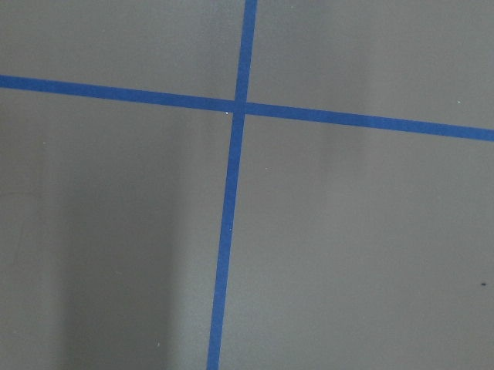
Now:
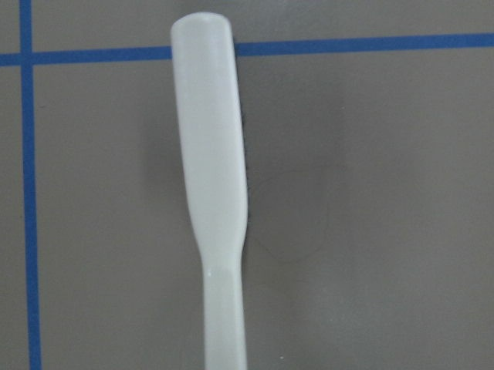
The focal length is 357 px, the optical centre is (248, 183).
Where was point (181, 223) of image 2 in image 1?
out of view
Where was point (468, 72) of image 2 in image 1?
[156, 125]
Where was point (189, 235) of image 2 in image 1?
out of view
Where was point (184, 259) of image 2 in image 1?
out of view
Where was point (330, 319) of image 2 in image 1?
[15, 332]
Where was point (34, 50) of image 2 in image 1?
out of view
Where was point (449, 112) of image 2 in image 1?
[137, 159]
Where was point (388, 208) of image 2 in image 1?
[76, 238]
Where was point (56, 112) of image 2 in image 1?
out of view
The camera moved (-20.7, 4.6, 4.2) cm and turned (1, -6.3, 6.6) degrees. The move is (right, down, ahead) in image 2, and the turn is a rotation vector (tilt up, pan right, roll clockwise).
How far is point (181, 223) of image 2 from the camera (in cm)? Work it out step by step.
Match in image 1: out of view, so can't triangulate
Depth ≈ 27.7 cm
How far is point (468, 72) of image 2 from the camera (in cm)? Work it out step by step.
Match in image 1: (156, 125)
Lens distortion: small
Corrected for the turn = (156, 125) rotated by (-1, 6.3, -6.6) degrees = (191, 141)
Disparity in x = 191 − 468 = -277 px
Pixels from centre = 191 − 248 = -57 px
Depth = (focal length × move right − pixels from centre × move ahead) ÷ disparity = (357 × (-20.7) − (-57) × 4.2) ÷ (-277) = (-7389.9 − (-239.4)) ÷ (-277) = -7150.5 ÷ (-277) = 25.8 cm
